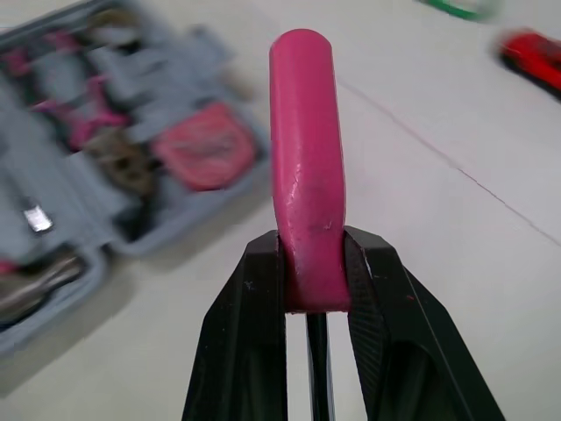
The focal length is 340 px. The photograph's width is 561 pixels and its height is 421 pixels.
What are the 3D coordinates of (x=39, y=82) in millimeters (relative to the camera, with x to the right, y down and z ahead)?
(-172, -92, 243)

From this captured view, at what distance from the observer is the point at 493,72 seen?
31.7 centimetres

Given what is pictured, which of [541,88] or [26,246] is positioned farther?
[541,88]

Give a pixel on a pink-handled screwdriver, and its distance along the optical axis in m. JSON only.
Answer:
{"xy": [302, 158], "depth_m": 0.095}

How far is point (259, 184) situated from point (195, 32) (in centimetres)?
15.2

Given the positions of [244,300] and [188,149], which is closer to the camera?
[244,300]

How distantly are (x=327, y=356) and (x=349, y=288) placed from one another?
1.7cm

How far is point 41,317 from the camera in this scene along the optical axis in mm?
179

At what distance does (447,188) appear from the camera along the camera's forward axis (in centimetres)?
26.0

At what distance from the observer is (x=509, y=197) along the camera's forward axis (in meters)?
0.262

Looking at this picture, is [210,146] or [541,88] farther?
[541,88]

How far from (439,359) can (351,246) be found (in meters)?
0.033

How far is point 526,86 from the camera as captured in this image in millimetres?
314

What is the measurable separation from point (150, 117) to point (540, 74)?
0.339 meters

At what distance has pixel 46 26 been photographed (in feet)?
0.863

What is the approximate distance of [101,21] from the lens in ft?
0.893

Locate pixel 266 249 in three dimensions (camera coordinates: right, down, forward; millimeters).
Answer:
(-3, 9, 81)

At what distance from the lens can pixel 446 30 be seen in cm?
33.5
